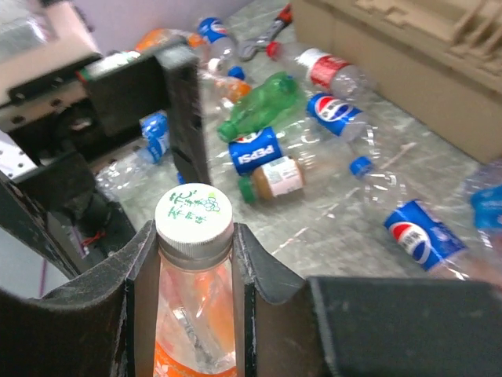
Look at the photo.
> In terms of the image's left and right, which way does the green bottle located at (273, 96) go to reach the blue cap located at (361, 166)?
right
> Going by the picture alone, is the green bottle located at (273, 96) up or down from the Pepsi bottle located at (395, 208)? One word.
up
> Is the green bottle located at (273, 96) too wide to grasp if the fingers open to 0.09 meters? Return a boolean.
false
